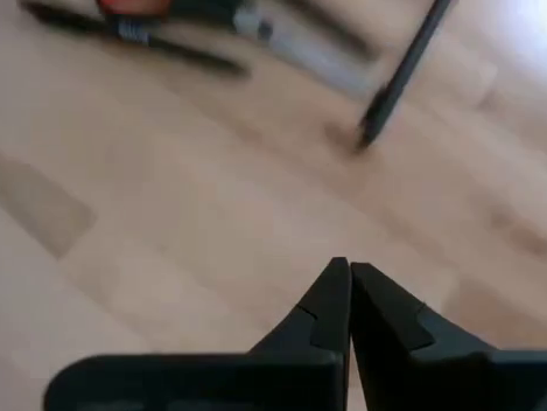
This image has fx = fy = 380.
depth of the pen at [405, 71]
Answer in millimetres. 239 mm.
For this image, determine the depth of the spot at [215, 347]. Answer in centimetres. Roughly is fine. 20 cm.
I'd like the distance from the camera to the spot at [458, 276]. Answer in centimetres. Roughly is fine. 21 cm.
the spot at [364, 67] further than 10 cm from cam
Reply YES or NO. YES.
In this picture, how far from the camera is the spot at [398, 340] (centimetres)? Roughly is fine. 6 cm.
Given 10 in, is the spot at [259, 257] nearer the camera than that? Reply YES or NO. YES.
